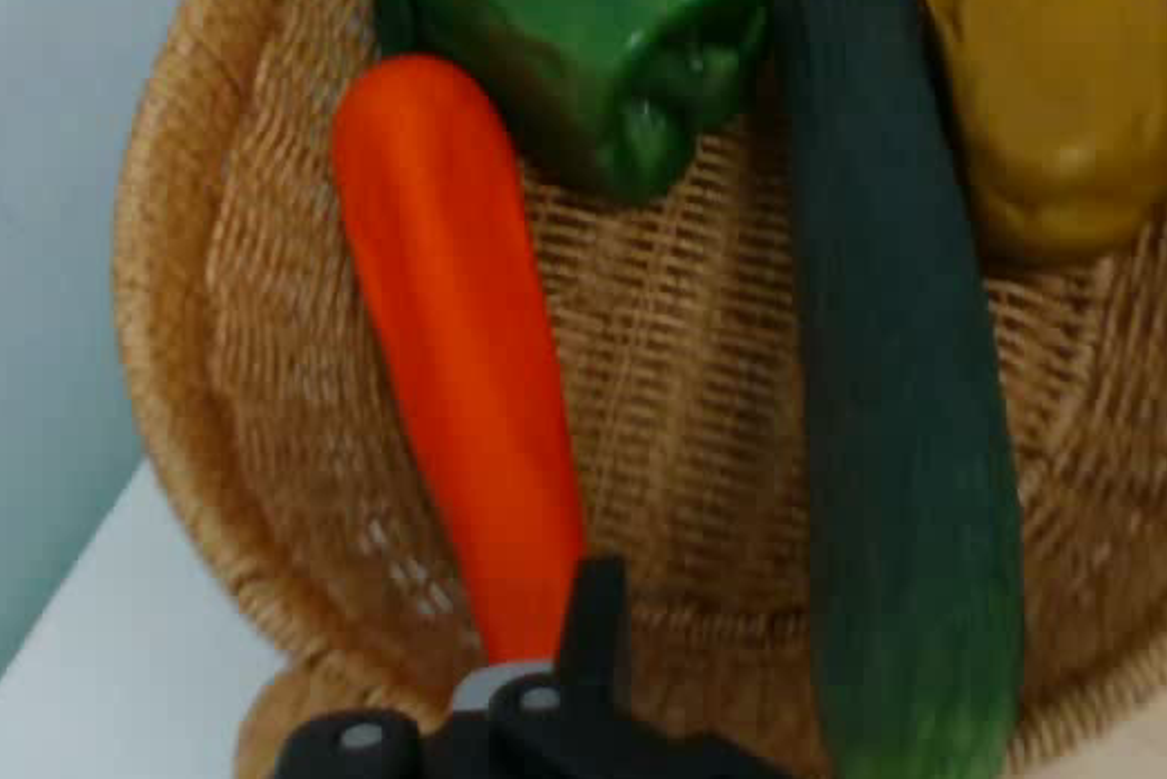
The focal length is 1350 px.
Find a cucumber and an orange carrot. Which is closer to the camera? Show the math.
Cucumber: pixel (893, 347), depth ≈ 25.9 cm
Orange carrot: pixel (460, 371), depth ≈ 28.6 cm
Compare the depths: 25.9 < 28.6
Answer: cucumber
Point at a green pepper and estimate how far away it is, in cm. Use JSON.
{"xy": [594, 25], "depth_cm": 30.5}
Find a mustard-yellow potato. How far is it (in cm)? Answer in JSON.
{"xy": [1058, 77], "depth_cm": 29.9}
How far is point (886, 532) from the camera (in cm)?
24.8
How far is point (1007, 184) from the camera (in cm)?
30.0
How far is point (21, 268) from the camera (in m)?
0.464
